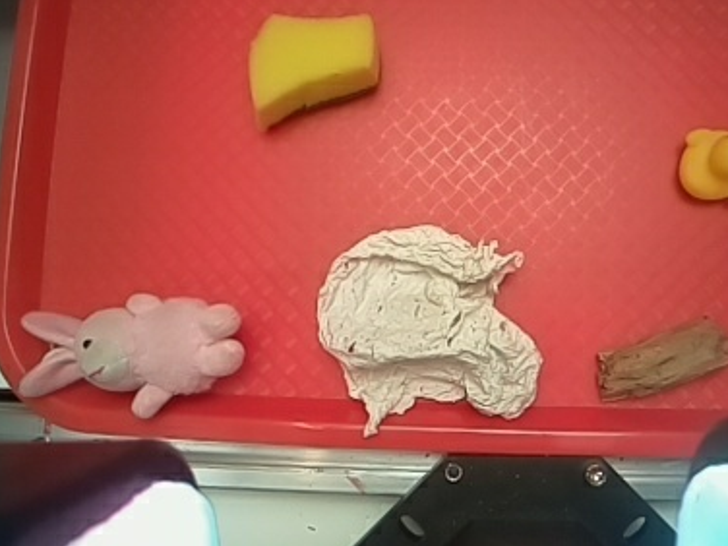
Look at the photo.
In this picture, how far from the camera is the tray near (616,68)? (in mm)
~289 mm
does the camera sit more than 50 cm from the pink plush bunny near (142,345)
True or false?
False
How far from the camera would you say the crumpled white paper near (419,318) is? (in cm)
~28.0 cm
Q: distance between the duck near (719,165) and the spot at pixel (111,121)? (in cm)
~29.3 cm
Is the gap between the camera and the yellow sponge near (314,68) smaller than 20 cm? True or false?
False
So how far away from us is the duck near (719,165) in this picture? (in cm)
~27.0 cm
